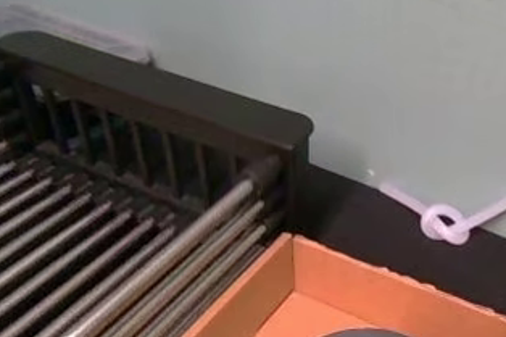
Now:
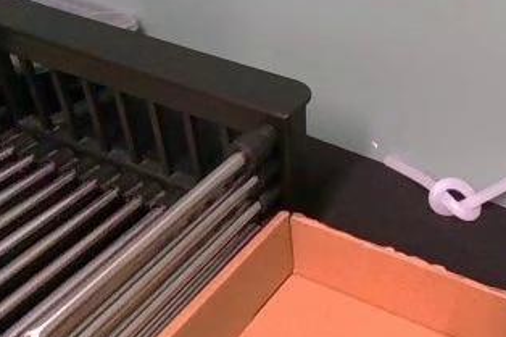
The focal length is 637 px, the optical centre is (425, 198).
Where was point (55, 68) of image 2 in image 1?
[75, 98]
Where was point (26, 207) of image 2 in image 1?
[45, 226]
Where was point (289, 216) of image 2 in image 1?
[291, 238]
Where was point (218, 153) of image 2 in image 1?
[225, 178]
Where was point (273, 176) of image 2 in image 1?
[278, 201]
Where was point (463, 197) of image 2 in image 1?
[452, 222]
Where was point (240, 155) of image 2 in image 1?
[249, 182]
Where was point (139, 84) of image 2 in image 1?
[155, 115]
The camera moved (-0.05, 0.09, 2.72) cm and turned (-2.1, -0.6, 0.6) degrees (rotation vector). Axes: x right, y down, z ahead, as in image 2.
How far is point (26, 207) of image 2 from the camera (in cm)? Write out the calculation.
Same point in image 1: (45, 226)
Lens distortion: too large to triangulate
Depth ≈ 33.9 cm
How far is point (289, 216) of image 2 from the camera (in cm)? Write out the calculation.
Same point in image 1: (291, 238)
Lens distortion: small
With the camera's turn undone = (291, 238) rotated by (2.1, 0.6, -0.6) degrees = (298, 216)
Parallax in x = 298 - 289 = 9 px, too small to triangulate
Depth ≈ 30.9 cm
